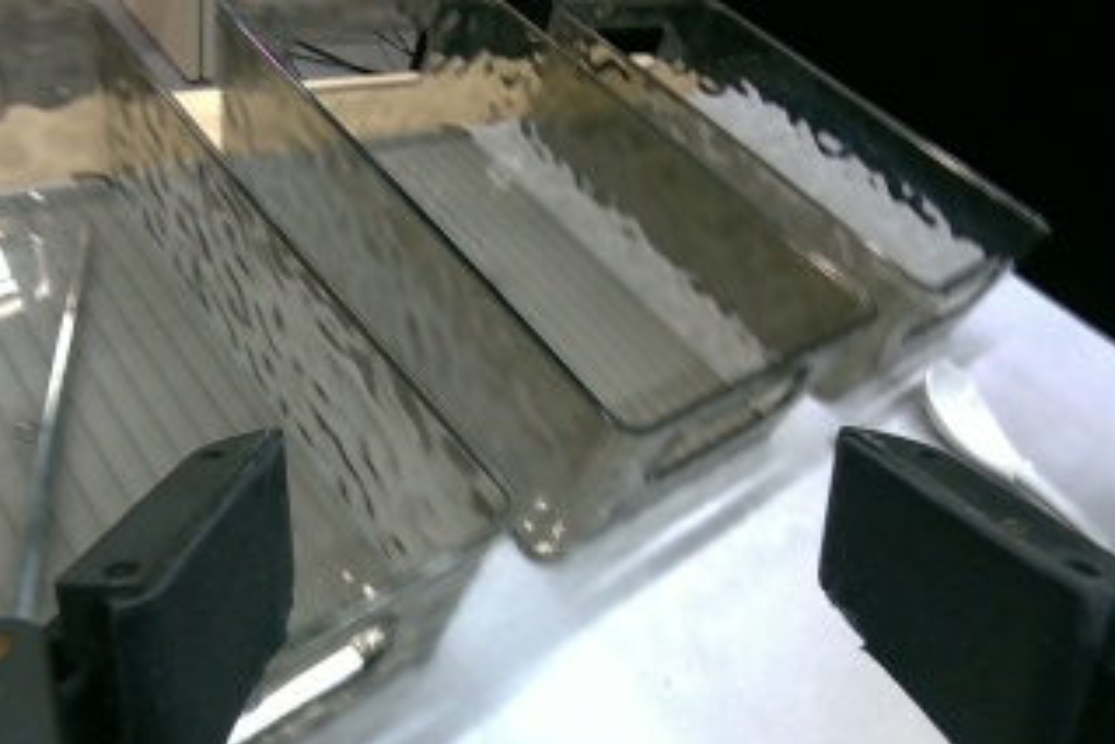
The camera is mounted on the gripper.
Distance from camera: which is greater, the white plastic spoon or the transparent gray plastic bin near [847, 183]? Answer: The transparent gray plastic bin.
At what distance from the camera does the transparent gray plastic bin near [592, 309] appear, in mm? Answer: 369 millimetres.
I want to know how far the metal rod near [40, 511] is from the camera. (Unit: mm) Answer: 224 millimetres.
